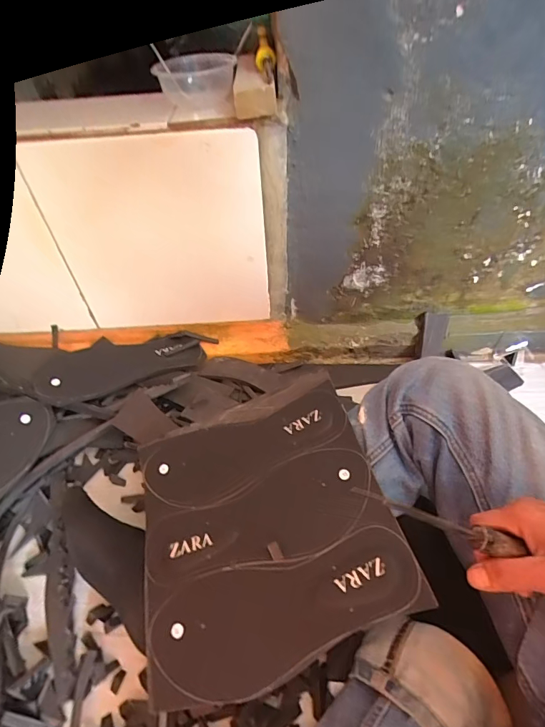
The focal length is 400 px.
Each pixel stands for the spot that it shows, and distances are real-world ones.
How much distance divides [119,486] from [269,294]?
361 mm

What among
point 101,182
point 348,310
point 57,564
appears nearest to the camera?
point 57,564

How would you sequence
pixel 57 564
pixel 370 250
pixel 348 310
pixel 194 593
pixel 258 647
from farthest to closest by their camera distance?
1. pixel 348 310
2. pixel 370 250
3. pixel 57 564
4. pixel 194 593
5. pixel 258 647

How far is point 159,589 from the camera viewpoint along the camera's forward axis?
394 mm

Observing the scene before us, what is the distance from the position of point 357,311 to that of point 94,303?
0.438 metres

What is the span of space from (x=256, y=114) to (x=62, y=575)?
1.873ft

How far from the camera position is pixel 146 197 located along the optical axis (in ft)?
1.781

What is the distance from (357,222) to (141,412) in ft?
1.344

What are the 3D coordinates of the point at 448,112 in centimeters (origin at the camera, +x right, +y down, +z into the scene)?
(20.9, -29.8, 47.9)

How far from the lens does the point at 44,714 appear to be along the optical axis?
1.271 feet

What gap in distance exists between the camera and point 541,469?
1.216 feet

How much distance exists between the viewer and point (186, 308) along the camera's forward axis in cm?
68.0

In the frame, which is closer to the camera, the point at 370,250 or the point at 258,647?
the point at 258,647

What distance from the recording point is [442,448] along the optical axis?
41.1cm

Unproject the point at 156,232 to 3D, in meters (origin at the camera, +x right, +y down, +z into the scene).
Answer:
(-0.169, -0.191, 0.587)

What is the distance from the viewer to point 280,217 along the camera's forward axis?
0.564 m

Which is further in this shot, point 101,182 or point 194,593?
point 101,182

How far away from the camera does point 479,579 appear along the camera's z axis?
1.035 feet

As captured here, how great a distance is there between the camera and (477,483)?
0.390 m

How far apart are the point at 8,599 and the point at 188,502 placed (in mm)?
226

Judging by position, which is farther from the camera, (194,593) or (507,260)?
(507,260)

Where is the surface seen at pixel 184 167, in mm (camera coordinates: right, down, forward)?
(-111, -245, 504)

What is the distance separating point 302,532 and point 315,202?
0.423m
